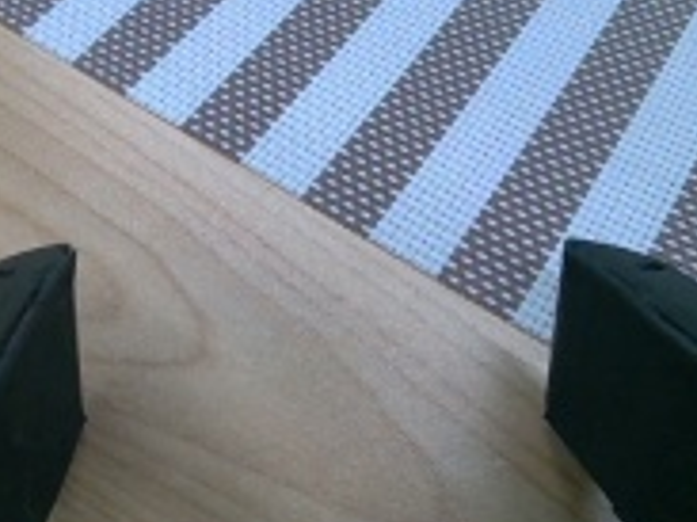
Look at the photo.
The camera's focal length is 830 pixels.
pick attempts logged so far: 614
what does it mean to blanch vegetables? boil briefly, then chill in ice water
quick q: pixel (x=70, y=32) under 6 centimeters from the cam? No
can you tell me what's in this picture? a striped woven mat lies on a light wood surface, with two dark gripper fingers at the left and right edges.
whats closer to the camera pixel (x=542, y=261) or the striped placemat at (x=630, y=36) pixel (x=542, y=261)
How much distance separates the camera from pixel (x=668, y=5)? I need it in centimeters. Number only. 15.2
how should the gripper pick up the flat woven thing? pinch it by an edge and lift gently, since it's thin and lies flat.
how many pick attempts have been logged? 614 pick attempts
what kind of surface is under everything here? a light wooden surface
